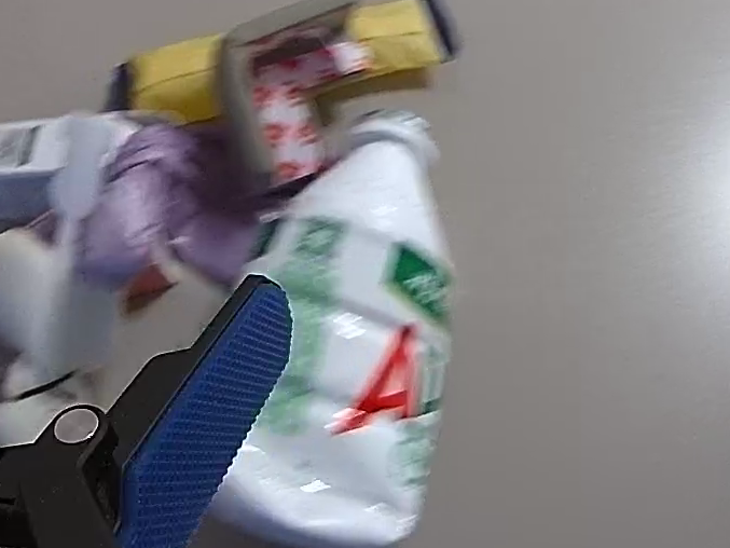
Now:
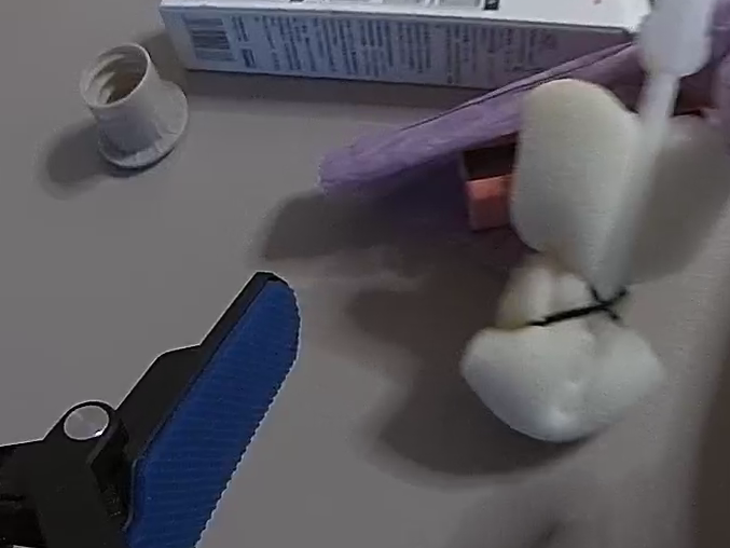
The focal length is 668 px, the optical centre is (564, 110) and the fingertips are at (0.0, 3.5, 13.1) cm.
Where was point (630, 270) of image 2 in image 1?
[68, 358]
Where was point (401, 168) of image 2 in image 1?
out of view
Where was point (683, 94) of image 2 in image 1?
[85, 229]
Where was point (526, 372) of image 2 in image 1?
[12, 431]
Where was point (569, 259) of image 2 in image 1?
[26, 354]
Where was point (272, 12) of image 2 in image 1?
out of view
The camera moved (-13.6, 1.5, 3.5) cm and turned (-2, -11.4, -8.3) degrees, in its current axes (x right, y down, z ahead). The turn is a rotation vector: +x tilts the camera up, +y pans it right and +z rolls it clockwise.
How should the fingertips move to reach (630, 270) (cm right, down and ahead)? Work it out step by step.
In image 1: (68, 358)
Lens distortion: too large to triangulate
Depth by eye ≈ 13.5 cm
Right of the camera = (x - centre x) * depth / focal length = (630 - 564) * 13.5 / 668 = 1.3 cm
Down from the camera = (y - centre y) * depth / focal length = (270 - 110) * 13.5 / 668 = 3.2 cm
From the fingertips = (right, down, depth) - fingertips = (1.3, 3.2, 13.5) - (0.0, 3.5, 13.1) = (1.3, -0.3, 0.4) cm
Between the fingers? yes
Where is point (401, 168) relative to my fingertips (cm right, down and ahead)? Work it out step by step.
In image 1: out of view, so can't triangulate
Depth by eye ≈ 15.2 cm
Right of the camera = (x - centre x) * depth / focal length = (401 - 564) * 15.2 / 668 = -3.7 cm
Down from the camera = (y - centre y) * depth / focal length = (168 - 110) * 15.2 / 668 = 1.3 cm
From the fingertips = (right, down, depth) - fingertips = (-3.7, 1.3, 15.2) - (0.0, 3.5, 13.1) = (-3.7, -2.2, 2.1) cm
Between the fingers? no
